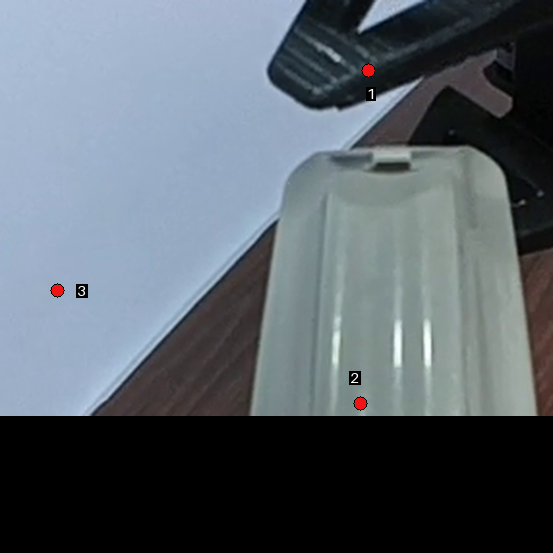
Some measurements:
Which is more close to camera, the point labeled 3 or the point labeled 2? The point labeled 2 sits closer.
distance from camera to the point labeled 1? Its depth is about 4.2 inches.
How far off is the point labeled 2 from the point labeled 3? That's roughly 18.7 inches.
